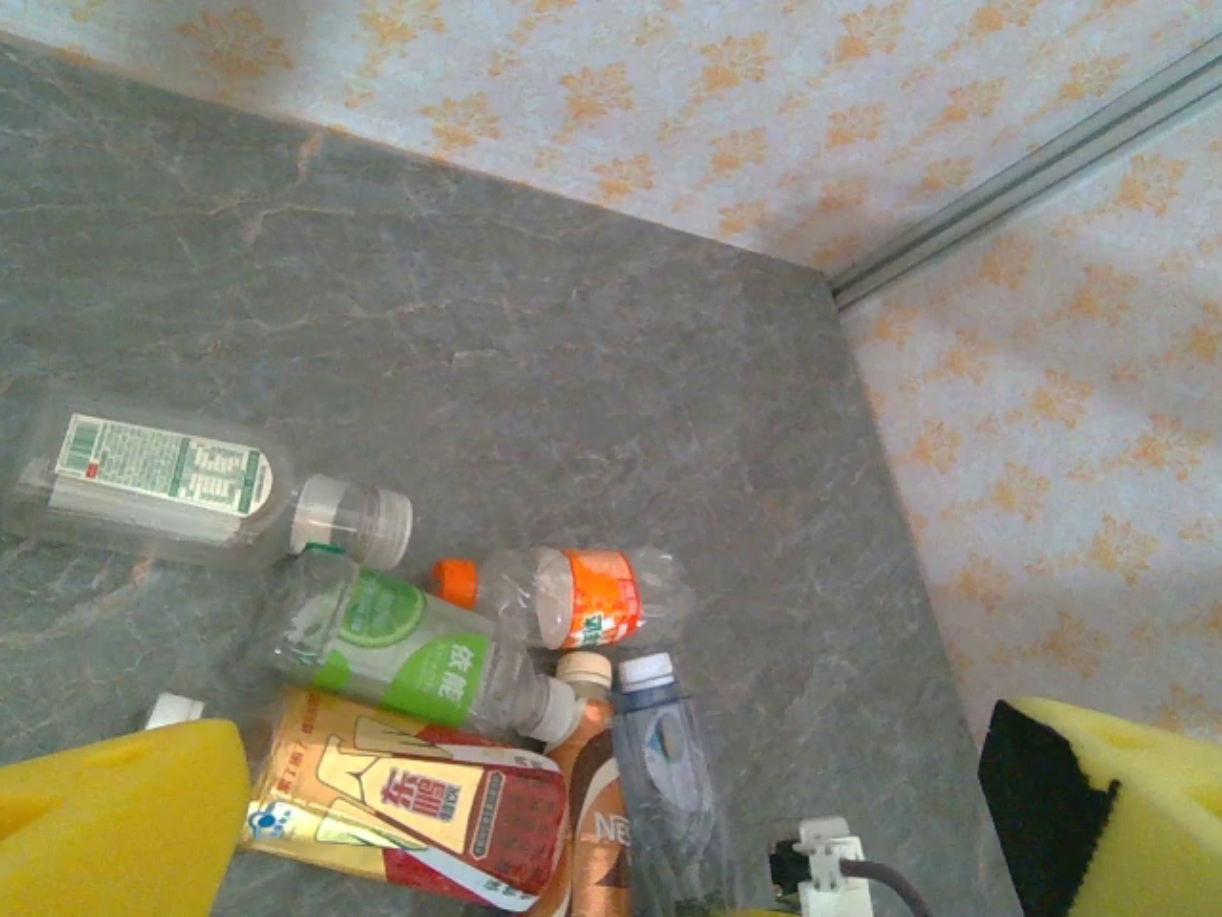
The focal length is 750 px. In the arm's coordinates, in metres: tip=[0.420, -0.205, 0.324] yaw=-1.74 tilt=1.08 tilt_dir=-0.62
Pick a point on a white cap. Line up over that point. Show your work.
White cap: pixel (642, 673)
Spot straight below the gripper: (154, 803)
Gap right in the picture ≈ 0.239 m
Gap up in the picture ≈ 0.076 m
Picture right, in the arm's axes = (cos(yaw), sin(yaw)) = (cos(-1.74), sin(-1.74)) = (-0.168, -0.986)
Picture up, in the arm's axes = (-sin(yaw), cos(yaw)) = (0.986, -0.168)
Move = gap right × picture right + gap up × picture up = 0.239 × (-0.168, -0.986) + 0.076 × (0.986, -0.168) = (0.035, -0.248) m
Target = tip + move = (0.420, -0.205) + (0.035, -0.248) = (0.455, -0.453) m
Length of the move = √(0.035² + (-0.248)²) = 0.250 m
Lined up already (within 0.02 m)? 0.250 ≥ 0.02, so no
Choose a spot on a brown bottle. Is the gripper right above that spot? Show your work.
Brown bottle: pixel (587, 887)
Spot straight below the gripper: (154, 803)
Gap right in the picture ≈ 0.178 m
Gap up in the picture ≈ -0.033 m
Picture right, in the arm's axes = (cos(yaw), sin(yaw)) = (cos(-1.74), sin(-1.74)) = (-0.168, -0.986)
Picture up, in the arm's axes = (-sin(yaw), cos(yaw)) = (0.986, -0.168)
Move = gap right × picture right + gap up × picture up = 0.178 × (-0.168, -0.986) + (-0.033) × (0.986, -0.168) = (-0.062, -0.170) m
Target = tip + move = (0.420, -0.205) + (-0.062, -0.170) = (0.358, -0.375) m
Length of the move = √((-0.062)² + (-0.170)²) = 0.181 m
Lined up (within 0.02 m)? 0.181 ≥ 0.02, so no
